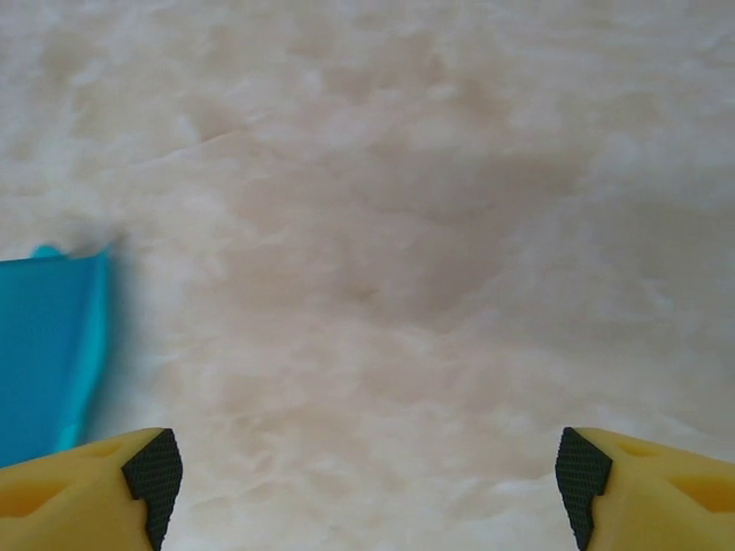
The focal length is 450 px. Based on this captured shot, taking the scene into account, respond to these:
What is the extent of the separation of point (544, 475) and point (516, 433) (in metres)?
0.022

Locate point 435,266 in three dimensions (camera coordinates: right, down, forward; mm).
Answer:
(36, -7, 241)

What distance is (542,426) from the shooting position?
215mm

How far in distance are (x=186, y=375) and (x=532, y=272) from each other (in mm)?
191

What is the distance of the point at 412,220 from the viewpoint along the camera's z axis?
0.249 meters

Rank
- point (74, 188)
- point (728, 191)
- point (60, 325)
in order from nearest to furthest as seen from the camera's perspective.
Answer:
1. point (728, 191)
2. point (60, 325)
3. point (74, 188)

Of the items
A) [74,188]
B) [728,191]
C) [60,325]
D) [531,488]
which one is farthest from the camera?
[74,188]

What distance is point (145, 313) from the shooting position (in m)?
0.253

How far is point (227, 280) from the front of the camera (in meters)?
0.252

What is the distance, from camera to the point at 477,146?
0.837 ft

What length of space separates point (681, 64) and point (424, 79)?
14.4 centimetres

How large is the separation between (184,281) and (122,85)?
5.86 inches

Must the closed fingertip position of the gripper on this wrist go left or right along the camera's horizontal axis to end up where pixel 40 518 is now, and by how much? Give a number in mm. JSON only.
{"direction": "left", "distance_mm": 44}

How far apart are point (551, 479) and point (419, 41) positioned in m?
0.255

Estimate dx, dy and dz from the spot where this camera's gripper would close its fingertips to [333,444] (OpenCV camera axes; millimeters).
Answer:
(-18, 46, 130)

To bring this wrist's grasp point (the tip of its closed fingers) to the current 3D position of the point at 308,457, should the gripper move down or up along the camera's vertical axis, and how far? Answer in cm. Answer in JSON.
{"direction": "down", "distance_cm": 5.3}

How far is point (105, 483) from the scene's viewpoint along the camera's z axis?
69mm

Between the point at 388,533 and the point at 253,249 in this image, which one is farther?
the point at 253,249

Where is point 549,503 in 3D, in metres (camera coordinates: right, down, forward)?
(0.084, 0.103, 0.206)

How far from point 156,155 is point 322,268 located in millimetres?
132

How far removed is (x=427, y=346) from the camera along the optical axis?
231 mm

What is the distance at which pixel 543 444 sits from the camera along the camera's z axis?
8.37 inches

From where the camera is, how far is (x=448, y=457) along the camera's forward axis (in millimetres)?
216

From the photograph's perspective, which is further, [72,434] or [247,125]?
[247,125]

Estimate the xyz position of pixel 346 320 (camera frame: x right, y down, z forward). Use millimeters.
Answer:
(-11, 21, 239)

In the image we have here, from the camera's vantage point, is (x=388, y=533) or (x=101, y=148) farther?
(x=101, y=148)

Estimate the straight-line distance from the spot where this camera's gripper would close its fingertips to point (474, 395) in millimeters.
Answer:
140
